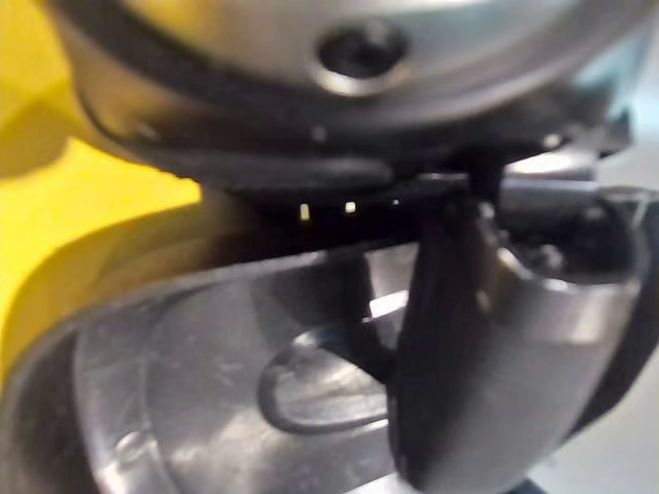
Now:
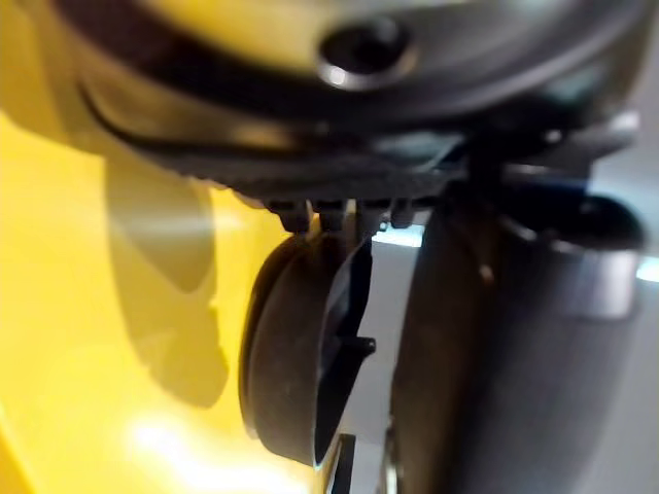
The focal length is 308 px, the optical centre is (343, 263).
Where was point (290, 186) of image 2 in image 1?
on the gripper
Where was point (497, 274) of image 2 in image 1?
on the gripper
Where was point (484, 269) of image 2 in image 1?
on the gripper
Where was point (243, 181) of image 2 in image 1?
on the gripper
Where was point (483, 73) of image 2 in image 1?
moved
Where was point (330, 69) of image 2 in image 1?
moved
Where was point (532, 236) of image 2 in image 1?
on the gripper
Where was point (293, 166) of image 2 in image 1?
on the gripper
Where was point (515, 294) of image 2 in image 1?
on the gripper
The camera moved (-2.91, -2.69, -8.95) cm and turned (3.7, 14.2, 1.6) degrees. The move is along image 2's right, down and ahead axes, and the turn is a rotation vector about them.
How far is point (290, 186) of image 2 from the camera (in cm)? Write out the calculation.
Match in image 1: it moves with the camera, so can't triangulate
Depth ~ 6.7 cm
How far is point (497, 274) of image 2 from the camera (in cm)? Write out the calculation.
Match in image 1: it moves with the camera, so can't triangulate
Depth ~ 4.4 cm
